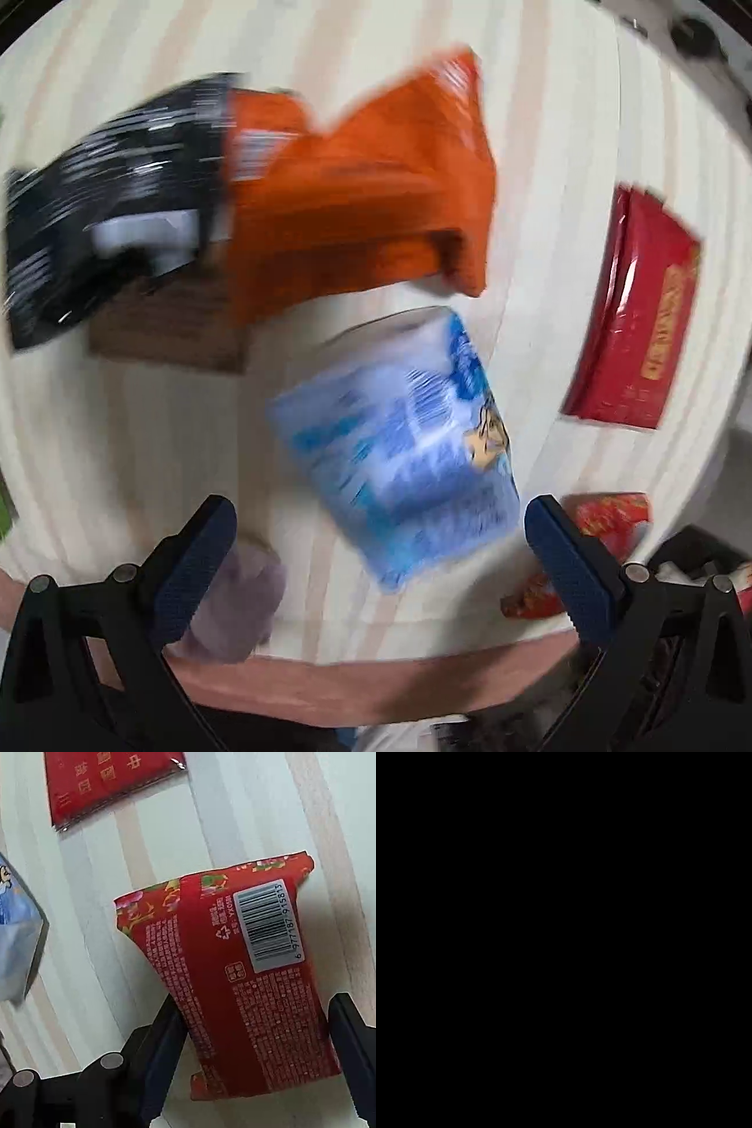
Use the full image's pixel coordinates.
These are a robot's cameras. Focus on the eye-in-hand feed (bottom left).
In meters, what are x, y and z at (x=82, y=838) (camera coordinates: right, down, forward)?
(-0.058, -0.052, 0.158)

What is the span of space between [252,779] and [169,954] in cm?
8.3

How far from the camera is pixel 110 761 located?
13.5 centimetres

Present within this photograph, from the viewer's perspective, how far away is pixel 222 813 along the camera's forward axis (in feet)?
0.432

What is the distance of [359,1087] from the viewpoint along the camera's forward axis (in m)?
0.069

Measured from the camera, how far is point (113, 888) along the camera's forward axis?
0.157 meters

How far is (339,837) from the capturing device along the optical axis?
117 mm

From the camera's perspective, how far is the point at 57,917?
173 mm

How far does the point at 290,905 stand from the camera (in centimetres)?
11.1

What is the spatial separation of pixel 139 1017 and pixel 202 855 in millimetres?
91

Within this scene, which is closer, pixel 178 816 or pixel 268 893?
pixel 268 893

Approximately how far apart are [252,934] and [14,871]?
0.517ft

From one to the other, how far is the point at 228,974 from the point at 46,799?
5.76 inches

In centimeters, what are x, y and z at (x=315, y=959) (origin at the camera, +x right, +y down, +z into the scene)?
(5.6, 0.9, 13.2)

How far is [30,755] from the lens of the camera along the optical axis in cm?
16.1

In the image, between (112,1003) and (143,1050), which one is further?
(112,1003)

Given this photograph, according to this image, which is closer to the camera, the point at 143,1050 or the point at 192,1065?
the point at 143,1050
